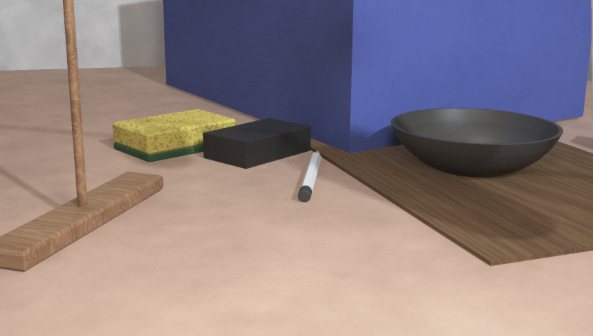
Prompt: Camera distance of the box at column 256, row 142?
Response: The distance from the camera to the box at column 256, row 142 comes out to 627 millimeters.

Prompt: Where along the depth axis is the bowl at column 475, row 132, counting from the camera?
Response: The estimated depth of the bowl at column 475, row 132 from the camera is 668 millimeters.

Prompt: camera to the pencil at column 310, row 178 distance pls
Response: From the lens, the pencil at column 310, row 178 is about 571 millimeters away.

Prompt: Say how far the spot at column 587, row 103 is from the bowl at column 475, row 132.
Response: The direct distance between the spot at column 587, row 103 and the bowl at column 475, row 132 works out to 302 millimeters.

